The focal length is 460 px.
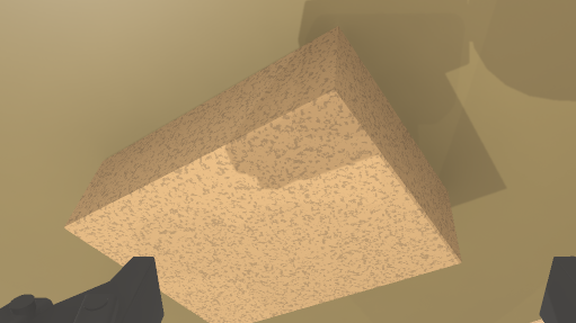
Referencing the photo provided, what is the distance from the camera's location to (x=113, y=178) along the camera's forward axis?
0.589 ft

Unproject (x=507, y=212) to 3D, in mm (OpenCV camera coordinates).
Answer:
(97, 22, 198)

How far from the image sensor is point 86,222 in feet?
0.562

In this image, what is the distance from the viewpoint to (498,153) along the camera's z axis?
17.7 centimetres

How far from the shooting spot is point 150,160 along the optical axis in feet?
0.553

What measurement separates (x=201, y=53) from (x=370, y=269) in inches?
3.94

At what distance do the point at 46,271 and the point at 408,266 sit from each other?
20.9 centimetres

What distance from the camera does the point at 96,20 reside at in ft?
0.517

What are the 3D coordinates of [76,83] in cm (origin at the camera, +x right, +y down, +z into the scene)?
(-7.8, -2.9, 17.7)

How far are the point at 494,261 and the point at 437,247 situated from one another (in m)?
0.082

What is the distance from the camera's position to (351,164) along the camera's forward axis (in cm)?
13.8

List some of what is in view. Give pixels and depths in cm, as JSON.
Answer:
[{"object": "box", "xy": [275, 194], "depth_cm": 15.1}]

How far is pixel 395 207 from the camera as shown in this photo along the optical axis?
149mm

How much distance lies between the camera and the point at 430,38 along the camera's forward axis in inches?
5.81

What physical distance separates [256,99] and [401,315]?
0.179 m
